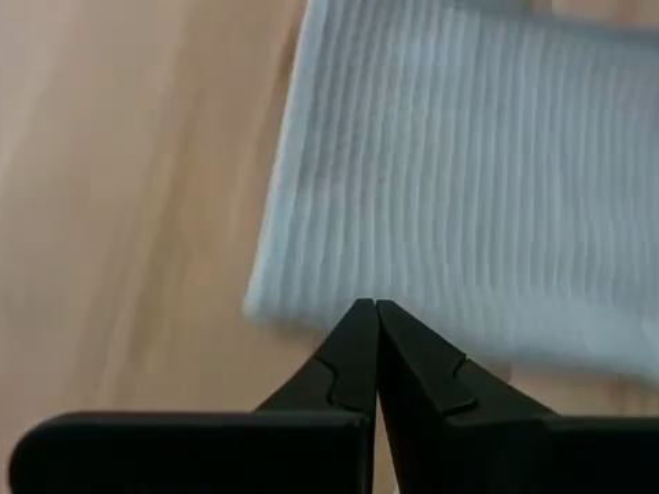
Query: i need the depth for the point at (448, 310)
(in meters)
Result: Close to 0.194 m.
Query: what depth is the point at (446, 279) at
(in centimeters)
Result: About 19.7 cm.
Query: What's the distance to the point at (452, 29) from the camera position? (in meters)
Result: Close to 0.228 m.
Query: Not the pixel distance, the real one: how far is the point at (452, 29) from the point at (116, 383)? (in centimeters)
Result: Estimated: 22.6 cm.
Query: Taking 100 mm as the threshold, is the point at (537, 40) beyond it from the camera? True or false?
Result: True.
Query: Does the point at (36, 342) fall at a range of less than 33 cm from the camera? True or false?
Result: True.
